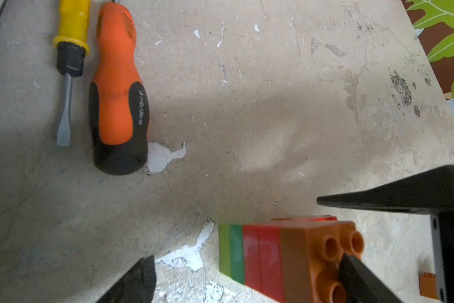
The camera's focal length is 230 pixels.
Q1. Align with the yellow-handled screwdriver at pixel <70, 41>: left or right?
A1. left

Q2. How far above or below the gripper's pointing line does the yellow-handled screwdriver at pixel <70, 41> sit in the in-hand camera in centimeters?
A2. 7.4 centimeters up

